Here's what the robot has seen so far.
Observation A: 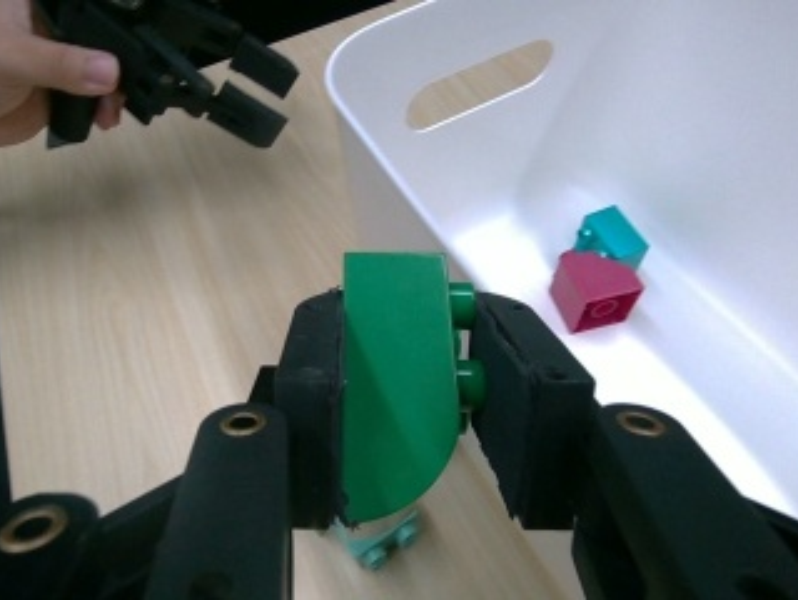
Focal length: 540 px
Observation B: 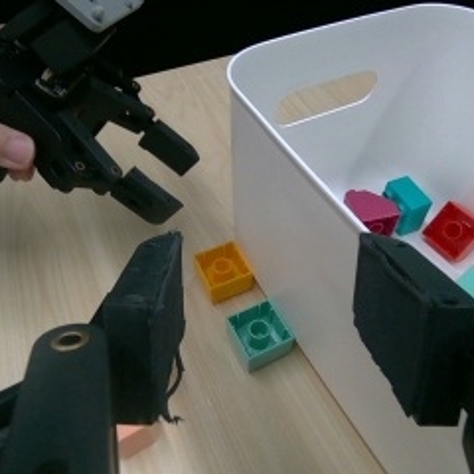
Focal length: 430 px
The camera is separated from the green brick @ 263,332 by 27 centimeters.
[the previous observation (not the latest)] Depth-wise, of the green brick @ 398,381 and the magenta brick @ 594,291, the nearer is the green brick.
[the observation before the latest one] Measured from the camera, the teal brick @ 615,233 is 28 centimeters away.
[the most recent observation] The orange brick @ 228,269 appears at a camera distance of 29 centimeters.
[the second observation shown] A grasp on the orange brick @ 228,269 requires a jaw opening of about 3 centimeters.
